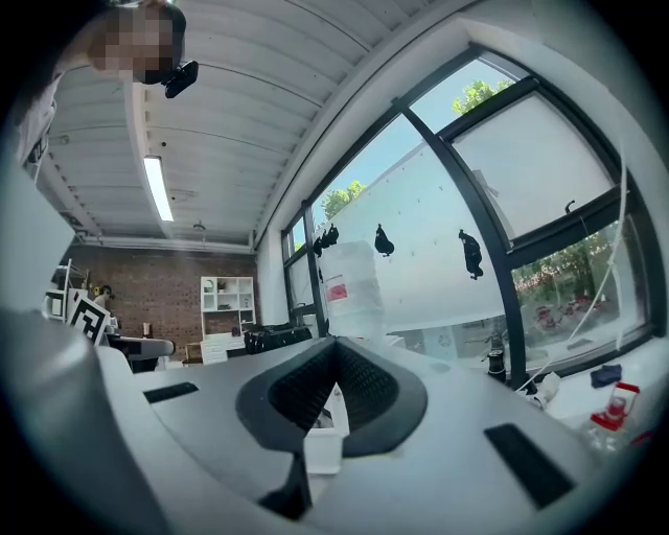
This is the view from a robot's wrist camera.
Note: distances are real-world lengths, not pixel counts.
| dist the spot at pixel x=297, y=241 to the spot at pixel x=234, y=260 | 1.88 m |
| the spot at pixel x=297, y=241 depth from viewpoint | 2.71 m |
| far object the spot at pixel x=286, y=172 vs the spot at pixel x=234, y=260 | the spot at pixel x=234, y=260 |
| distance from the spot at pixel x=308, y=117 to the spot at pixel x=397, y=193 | 1.36 m |
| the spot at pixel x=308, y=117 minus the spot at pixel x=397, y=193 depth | 0.24 m |
